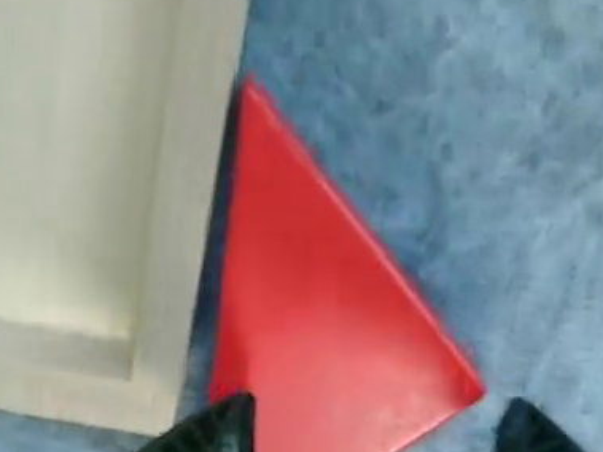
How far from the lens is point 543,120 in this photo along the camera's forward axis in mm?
123

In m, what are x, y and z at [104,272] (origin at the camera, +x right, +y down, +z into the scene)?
(-0.035, 0.008, 0.128)

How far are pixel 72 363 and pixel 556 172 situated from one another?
92 millimetres

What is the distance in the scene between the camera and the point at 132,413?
12.7 cm

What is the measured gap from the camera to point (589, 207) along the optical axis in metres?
0.126

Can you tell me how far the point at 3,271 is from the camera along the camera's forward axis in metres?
0.129

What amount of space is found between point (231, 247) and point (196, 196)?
1.0 centimetres

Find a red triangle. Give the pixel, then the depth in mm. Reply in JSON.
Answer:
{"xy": [319, 354], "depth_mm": 122}

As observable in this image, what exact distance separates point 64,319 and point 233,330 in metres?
0.032

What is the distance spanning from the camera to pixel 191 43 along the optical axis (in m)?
0.114

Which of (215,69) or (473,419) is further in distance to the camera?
(473,419)

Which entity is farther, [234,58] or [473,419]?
[473,419]

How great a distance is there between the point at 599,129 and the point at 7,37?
0.099 meters

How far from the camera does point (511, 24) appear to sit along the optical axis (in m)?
0.120

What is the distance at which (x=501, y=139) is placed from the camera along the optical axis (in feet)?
0.406

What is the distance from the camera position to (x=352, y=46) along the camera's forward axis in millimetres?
121

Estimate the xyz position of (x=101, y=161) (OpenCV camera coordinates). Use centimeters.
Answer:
(-3.4, -1.1, 12.4)
